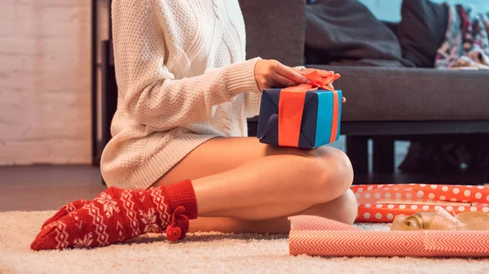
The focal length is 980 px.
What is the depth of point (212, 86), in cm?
198.5
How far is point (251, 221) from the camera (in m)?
2.08
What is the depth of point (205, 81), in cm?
199.9
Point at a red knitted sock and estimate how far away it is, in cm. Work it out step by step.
Pixel: (121, 217)
Edge pixels: (33, 241), (196, 202)
Apparent size = sqrt((196 - 33)^2 + (241 - 202)^2) = 168 px
Real size: about 32.5 cm
Depth = focal length * real size / apparent size = 980 * 32.5 / 168 = 189.6 cm
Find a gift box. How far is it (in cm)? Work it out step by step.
Pixel: (301, 114)
Edge pixels: (257, 129), (341, 100)
Apparent size = sqrt((341 - 257)^2 + (129 - 100)^2) = 89 px
Real size: about 17.6 cm
Depth = focal length * real size / apparent size = 980 * 17.6 / 89 = 193.8 cm
